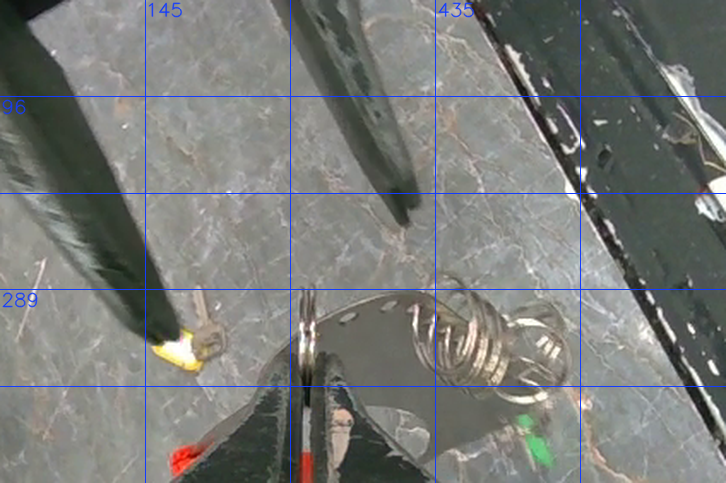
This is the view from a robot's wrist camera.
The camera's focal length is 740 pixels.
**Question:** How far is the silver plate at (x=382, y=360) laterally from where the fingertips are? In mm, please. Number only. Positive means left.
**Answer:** -38

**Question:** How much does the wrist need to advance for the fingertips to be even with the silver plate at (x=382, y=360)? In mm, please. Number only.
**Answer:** 144

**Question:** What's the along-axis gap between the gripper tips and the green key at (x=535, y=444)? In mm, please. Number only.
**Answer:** 83

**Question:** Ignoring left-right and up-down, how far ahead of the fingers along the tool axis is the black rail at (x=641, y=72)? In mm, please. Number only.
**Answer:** 241

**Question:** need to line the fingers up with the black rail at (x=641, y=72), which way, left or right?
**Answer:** right

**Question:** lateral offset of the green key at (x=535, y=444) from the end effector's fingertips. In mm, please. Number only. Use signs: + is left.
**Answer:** -107

